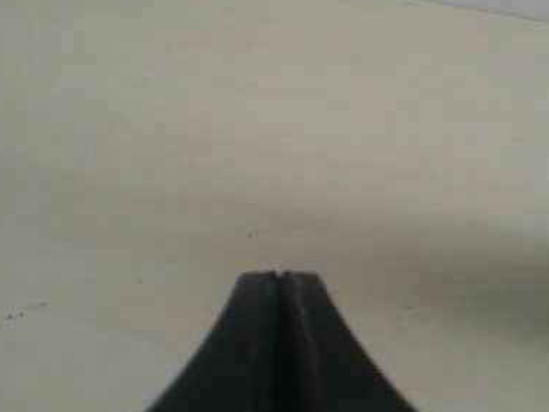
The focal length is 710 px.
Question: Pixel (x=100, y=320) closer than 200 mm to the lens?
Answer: no

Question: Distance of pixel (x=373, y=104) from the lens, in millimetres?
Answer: about 501 mm

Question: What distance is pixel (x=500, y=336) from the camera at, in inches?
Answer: about 14.1 in

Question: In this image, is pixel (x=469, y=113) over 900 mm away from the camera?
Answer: no

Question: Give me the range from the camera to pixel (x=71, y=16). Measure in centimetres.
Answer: about 53.2 cm

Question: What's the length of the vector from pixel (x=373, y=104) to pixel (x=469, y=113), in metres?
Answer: about 0.072 m

